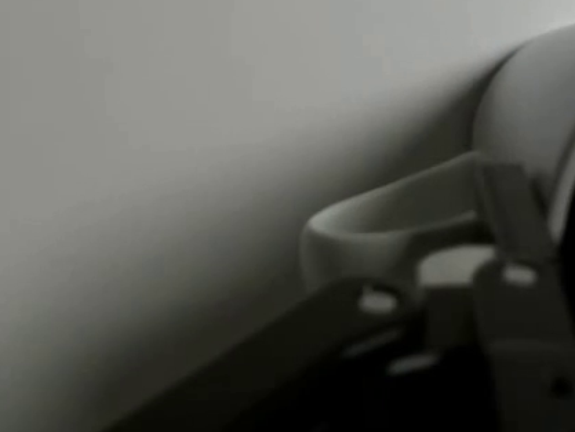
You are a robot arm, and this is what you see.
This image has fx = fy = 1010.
[INFO] camera range to the spot at pixel (469, 193) (centimeters): 18.0
[INFO] the spot at pixel (328, 167) depth (centimeters): 26.5
[INFO] camera-to-spot at pixel (279, 171) distance (centimeters): 26.6
[INFO] point-to-point distance the spot at pixel (19, 51)–the spot at pixel (350, 75) (centimeters): 8.3
[INFO] range the spot at pixel (206, 6) to the spot at pixel (469, 193) (centimeters): 10.3
[INFO] the spot at pixel (350, 75) observed depth (centimeters): 25.9
